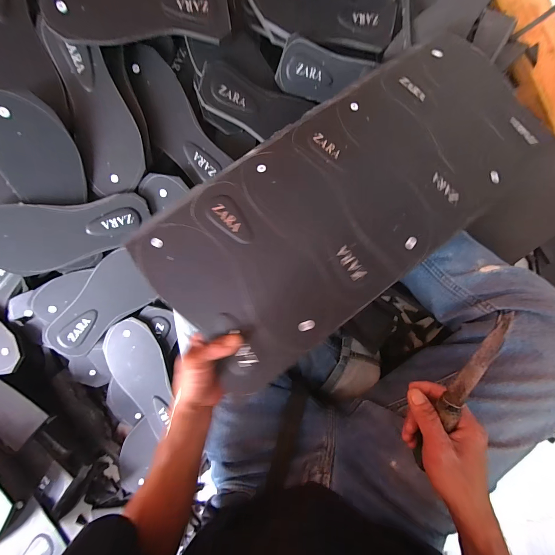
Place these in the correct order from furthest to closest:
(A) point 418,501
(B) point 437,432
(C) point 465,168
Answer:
(C) point 465,168, (A) point 418,501, (B) point 437,432

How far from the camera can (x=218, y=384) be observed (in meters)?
0.322

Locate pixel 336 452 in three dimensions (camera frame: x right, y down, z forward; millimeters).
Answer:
(80, 236, 362)

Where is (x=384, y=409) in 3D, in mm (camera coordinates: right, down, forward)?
(150, 184, 374)

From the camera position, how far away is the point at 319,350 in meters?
0.447

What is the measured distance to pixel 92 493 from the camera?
0.537 metres

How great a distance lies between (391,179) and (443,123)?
0.129 metres

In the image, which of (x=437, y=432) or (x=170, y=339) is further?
(x=170, y=339)

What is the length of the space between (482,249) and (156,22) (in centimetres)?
57.7

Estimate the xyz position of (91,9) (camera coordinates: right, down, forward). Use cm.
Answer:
(-25.8, -37.2, 37.3)

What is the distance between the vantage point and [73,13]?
36.9cm

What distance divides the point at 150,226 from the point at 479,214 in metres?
0.449

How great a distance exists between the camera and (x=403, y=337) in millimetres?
497

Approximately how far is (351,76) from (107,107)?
404 millimetres

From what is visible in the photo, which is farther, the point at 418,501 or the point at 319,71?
the point at 319,71

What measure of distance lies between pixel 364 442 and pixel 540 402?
0.672ft

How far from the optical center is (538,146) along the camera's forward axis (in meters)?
0.388

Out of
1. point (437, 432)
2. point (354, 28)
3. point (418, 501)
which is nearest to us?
point (437, 432)

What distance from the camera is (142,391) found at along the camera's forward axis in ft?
1.624

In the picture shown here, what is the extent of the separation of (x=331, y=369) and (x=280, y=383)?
96mm

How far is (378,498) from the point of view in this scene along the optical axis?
344 mm

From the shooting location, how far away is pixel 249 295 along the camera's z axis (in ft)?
1.103

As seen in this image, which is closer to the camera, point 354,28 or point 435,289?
point 435,289
